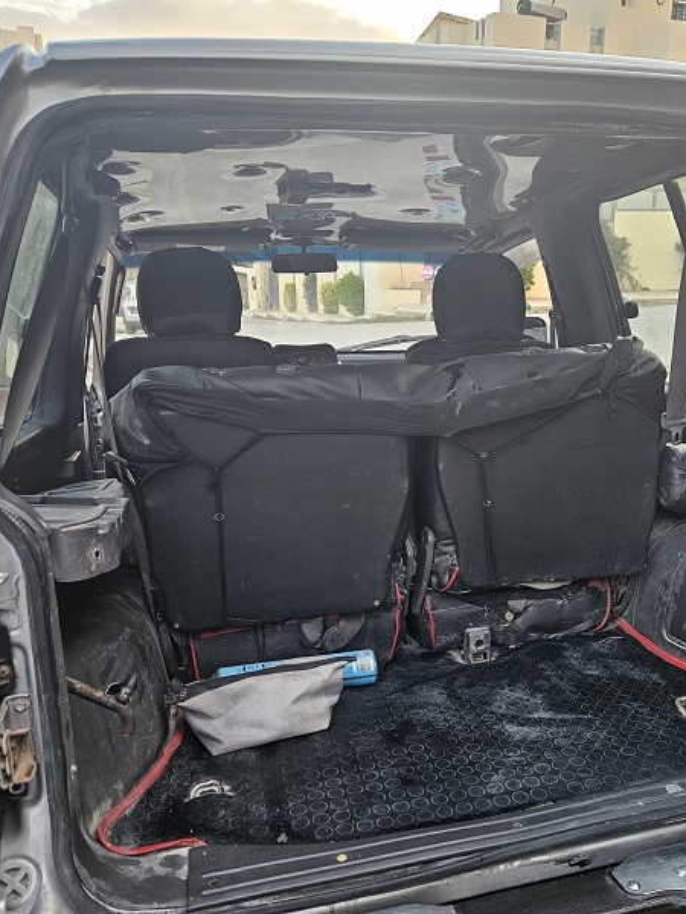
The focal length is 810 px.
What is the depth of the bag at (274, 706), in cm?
150.8
